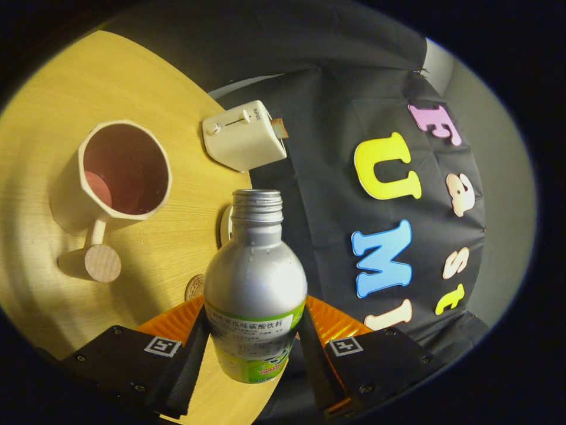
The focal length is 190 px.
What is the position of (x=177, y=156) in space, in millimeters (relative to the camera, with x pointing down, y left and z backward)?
(-113, 178, -285)

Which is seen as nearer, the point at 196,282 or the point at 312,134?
the point at 196,282

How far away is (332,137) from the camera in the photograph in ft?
2.37

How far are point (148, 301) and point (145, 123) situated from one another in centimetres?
29.1

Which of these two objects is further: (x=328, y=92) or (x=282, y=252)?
(x=328, y=92)

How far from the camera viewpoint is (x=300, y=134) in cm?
73.4

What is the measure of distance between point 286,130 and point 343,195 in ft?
1.24

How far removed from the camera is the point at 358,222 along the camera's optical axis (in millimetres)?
716

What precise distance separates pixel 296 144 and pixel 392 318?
0.98m

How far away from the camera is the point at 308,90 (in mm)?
716

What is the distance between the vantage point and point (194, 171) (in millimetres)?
323

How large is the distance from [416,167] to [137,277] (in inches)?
38.35

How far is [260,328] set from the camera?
0.280 feet

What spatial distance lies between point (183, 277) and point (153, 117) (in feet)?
0.98

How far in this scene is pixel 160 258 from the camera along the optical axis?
191 mm

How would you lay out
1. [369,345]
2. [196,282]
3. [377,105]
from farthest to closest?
[377,105] → [196,282] → [369,345]

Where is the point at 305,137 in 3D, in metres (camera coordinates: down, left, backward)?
(-0.350, -0.098, -0.733)

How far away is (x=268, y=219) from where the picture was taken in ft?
0.31

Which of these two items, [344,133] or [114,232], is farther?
[344,133]

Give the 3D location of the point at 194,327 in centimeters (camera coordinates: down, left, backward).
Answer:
(7.5, 4.8, -8.3)

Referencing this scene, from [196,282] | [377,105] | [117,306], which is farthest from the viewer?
[377,105]

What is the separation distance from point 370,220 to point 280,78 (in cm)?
83.9

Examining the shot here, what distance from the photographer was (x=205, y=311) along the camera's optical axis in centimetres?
10.3
